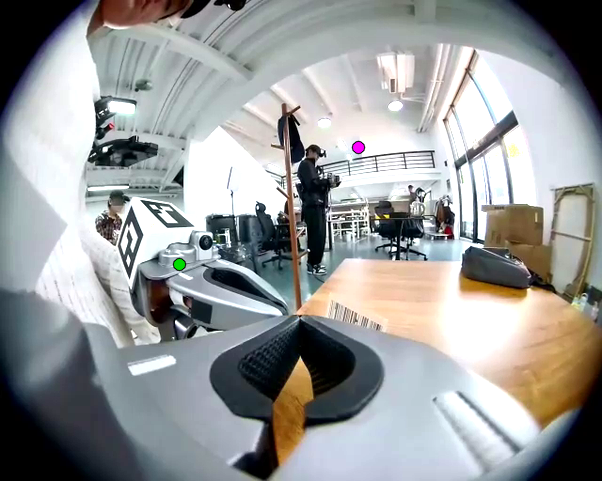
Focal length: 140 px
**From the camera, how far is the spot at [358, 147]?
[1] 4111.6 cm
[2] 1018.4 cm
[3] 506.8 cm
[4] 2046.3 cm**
[3]

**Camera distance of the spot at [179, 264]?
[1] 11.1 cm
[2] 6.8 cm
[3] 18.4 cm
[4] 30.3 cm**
[1]

